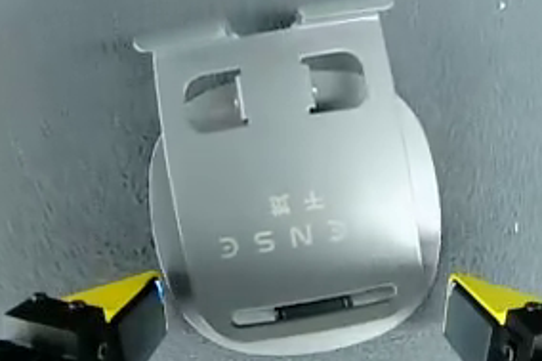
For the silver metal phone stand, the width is 8 centimeters.
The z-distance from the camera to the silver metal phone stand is 10 centimeters.
